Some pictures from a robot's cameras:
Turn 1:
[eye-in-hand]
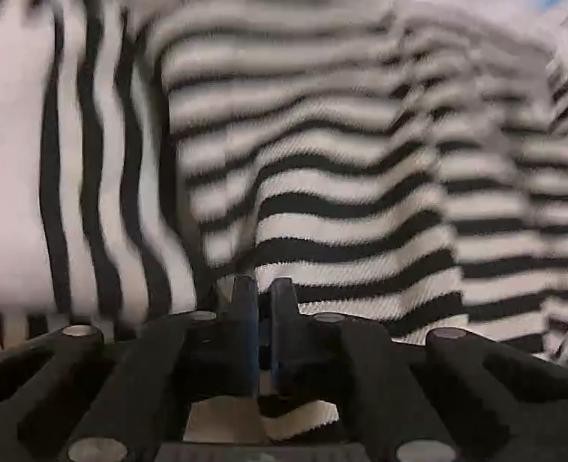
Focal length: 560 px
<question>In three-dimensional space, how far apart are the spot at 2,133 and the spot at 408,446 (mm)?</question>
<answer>174 mm</answer>
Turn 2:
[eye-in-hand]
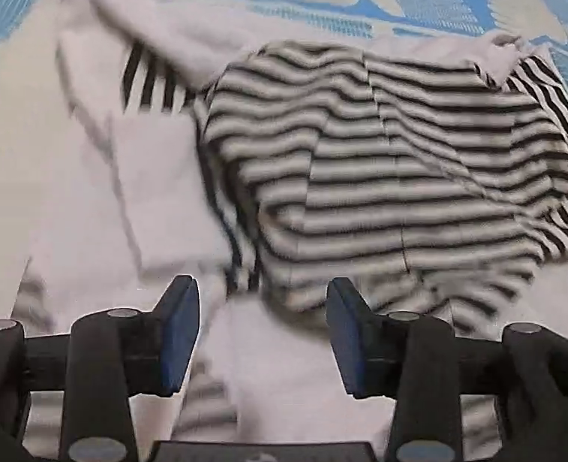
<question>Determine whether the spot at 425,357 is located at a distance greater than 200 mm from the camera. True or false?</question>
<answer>false</answer>
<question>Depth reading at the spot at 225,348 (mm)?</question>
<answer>289 mm</answer>
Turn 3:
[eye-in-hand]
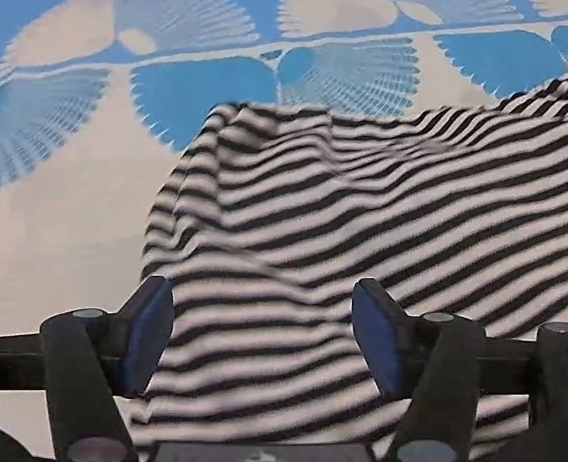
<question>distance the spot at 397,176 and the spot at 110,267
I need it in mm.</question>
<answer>204 mm</answer>
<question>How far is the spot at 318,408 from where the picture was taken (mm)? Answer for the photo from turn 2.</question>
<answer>288 mm</answer>
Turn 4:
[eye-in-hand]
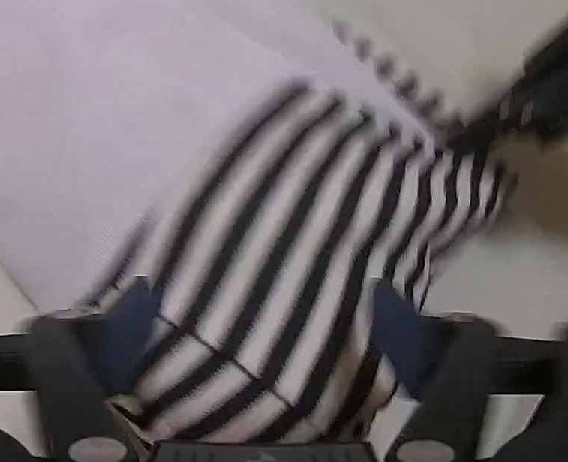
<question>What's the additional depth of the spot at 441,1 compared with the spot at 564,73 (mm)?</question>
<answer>190 mm</answer>
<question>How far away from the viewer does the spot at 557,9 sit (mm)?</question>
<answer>504 mm</answer>
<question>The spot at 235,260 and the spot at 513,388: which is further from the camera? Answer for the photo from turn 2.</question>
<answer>the spot at 235,260</answer>
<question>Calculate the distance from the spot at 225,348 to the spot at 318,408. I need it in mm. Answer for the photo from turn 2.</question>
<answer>58 mm</answer>
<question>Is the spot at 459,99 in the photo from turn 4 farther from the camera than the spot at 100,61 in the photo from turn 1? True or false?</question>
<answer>true</answer>
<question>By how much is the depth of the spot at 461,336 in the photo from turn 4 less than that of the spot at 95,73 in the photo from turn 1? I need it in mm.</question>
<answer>100 mm</answer>
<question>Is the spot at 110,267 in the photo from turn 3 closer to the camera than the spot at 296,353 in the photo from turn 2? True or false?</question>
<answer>false</answer>
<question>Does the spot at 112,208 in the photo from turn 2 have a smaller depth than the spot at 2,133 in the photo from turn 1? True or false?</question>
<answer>false</answer>
